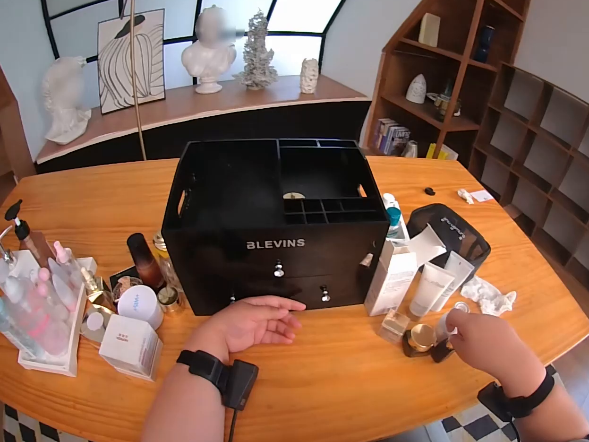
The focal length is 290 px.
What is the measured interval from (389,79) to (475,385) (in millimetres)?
2270

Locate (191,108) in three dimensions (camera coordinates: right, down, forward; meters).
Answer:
(-0.870, -0.891, 2.144)

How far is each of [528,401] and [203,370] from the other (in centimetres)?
41.3

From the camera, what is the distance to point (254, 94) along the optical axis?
213.3 cm

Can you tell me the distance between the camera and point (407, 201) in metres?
0.695

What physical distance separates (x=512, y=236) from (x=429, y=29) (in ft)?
5.557

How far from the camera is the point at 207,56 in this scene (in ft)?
6.460

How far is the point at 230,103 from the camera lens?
203.9 centimetres

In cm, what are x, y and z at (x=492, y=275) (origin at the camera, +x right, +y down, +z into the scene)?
(44.4, 13.0, 54.2)

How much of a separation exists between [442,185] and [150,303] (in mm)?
819

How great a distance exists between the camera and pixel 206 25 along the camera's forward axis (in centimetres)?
178.1

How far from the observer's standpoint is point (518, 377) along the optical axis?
0.766 ft

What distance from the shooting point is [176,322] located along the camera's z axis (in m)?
0.437

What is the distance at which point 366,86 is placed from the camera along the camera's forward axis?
217.6cm

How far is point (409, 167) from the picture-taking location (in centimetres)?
87.2

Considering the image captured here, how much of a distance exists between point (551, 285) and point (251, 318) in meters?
0.693

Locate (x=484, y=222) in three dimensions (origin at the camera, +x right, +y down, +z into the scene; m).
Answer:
(0.524, 0.005, 0.685)

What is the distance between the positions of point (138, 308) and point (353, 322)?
0.358 meters
